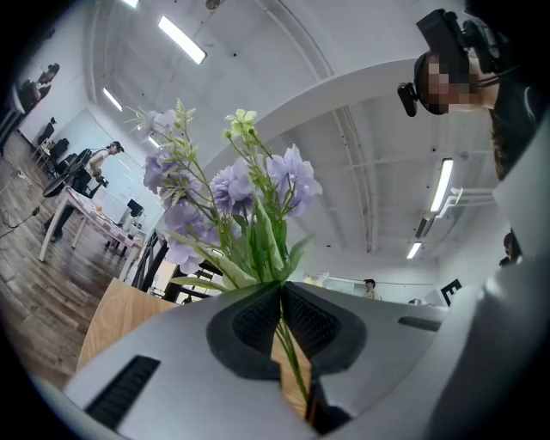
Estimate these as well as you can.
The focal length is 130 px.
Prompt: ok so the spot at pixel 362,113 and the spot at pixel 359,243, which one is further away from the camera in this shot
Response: spot at pixel 359,243

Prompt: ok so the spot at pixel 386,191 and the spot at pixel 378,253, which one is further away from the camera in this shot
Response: spot at pixel 378,253

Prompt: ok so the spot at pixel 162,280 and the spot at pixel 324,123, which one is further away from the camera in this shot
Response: spot at pixel 162,280

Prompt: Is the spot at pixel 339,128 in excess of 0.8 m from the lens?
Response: Yes

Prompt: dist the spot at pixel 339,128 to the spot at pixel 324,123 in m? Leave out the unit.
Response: 0.28

